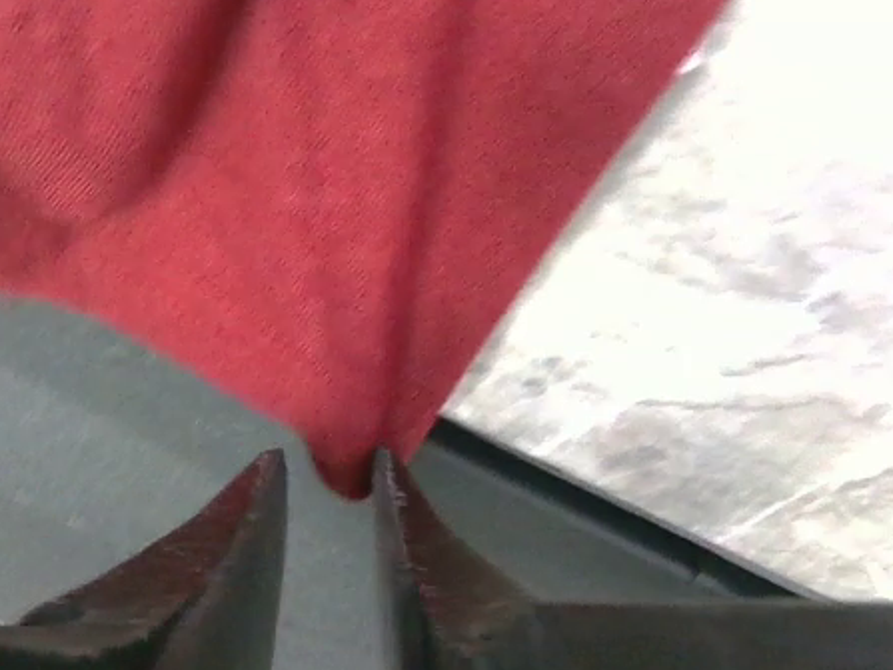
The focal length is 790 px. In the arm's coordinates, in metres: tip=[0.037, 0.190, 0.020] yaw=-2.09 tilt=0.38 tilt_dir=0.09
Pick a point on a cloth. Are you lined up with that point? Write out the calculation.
Cloth: at (284, 137)
Spot straight below the gripper: (332, 460)
Error right in the picture ≈ -0.007 m
Error up in the picture ≈ 0.062 m
Picture right, in the arm's axes = (cos(yaw), sin(yaw)) = (cos(-2.09), sin(-2.09)) = (-0.496, -0.868)
Picture up, in the arm's axes = (-sin(yaw), cos(yaw)) = (0.868, -0.496)
Move = error right × picture right + error up × picture up = -0.007 × (-0.496, -0.868) + 0.062 × (0.868, -0.496) = (0.057, -0.025) m
Target = tip + move = (0.037, 0.190) + (0.057, -0.025) = (0.094, 0.165) m
Length of the move = √(0.057² + (-0.025)²) = 0.062 m
Lined up (within 0.02 m)? 0.062 ≥ 0.02, so no
